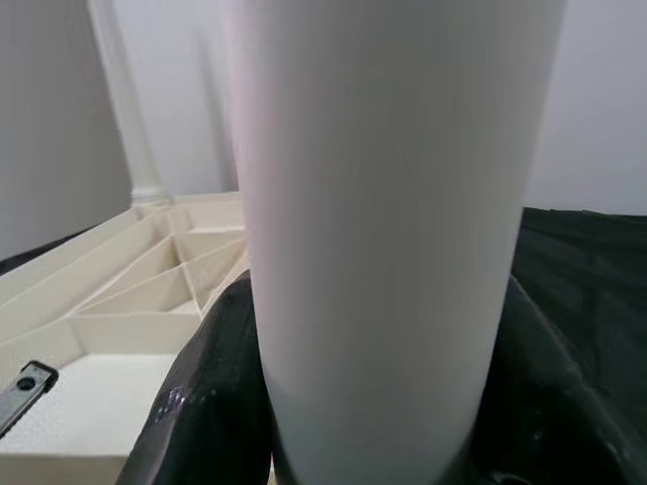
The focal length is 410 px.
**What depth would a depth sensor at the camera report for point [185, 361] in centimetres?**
~5.8 centimeters

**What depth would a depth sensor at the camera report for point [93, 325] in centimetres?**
~29.6 centimeters

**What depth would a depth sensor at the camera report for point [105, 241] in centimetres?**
~49.9 centimeters

